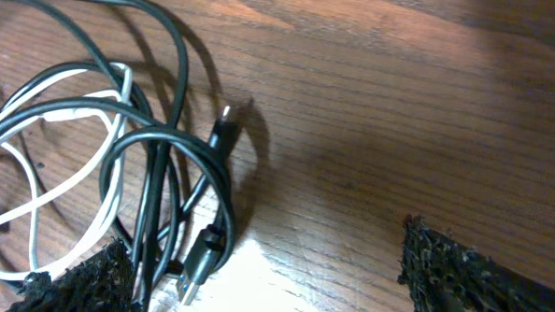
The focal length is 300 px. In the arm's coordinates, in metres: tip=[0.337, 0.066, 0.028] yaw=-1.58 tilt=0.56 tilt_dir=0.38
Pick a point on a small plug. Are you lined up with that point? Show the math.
Small plug: at (206, 251)
Spot straight below the gripper: (277, 238)
Error right in the image ≈ -0.026 m
Error up in the image ≈ -0.002 m
Image right, in the arm's axes = (cos(yaw), sin(yaw)) = (cos(-1.58), sin(-1.58)) = (-0.009, -1.000)
Image up, in the arm's axes = (-sin(yaw), cos(yaw)) = (1.000, -0.009)
Move = error right · image right + error up · image up = -0.026 · (-0.009, -1.000) + (-0.002) · (1.000, -0.009) = (-0.002, 0.026) m
New position = tip + move = (0.337, 0.066) + (-0.002, 0.026) = (0.335, 0.092) m
Length of the move = √((-0.002)² + 0.026²) = 0.026 m
Lined up (within 0.02 m)? 0.026 ≥ 0.02, so no
